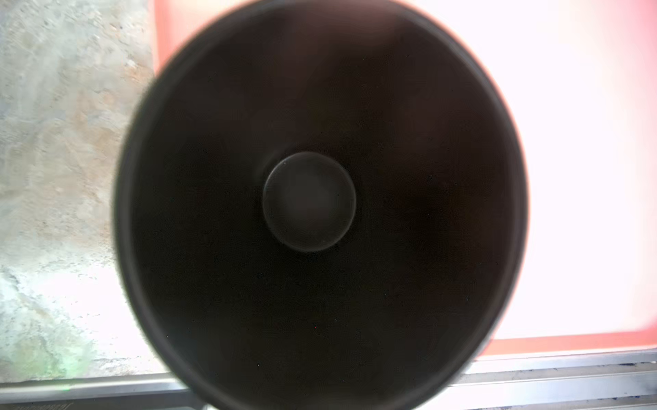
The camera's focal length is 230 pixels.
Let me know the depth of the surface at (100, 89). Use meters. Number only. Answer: 0.134
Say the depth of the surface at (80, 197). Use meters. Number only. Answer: 0.141
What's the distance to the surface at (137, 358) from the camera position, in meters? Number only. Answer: 0.158
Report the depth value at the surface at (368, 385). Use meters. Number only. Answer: 0.063
